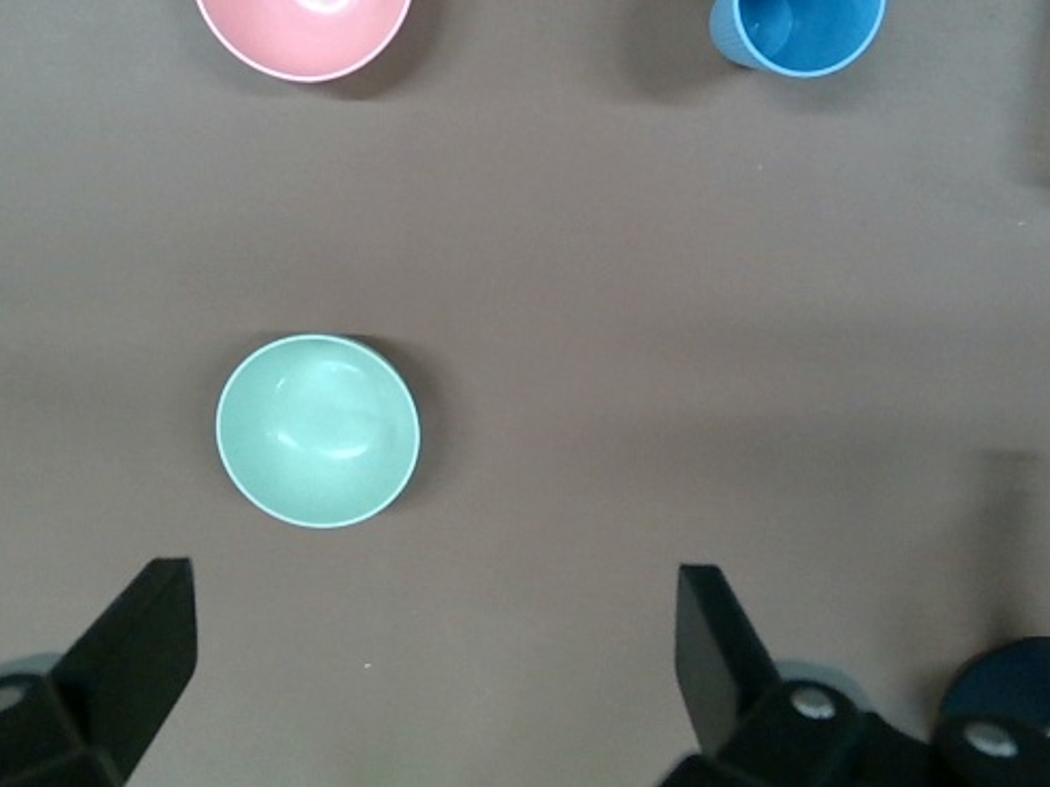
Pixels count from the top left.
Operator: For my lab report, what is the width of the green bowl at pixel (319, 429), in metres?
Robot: I'd estimate 0.137 m.
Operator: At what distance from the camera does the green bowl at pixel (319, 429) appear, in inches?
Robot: About 23.2 in from the camera.
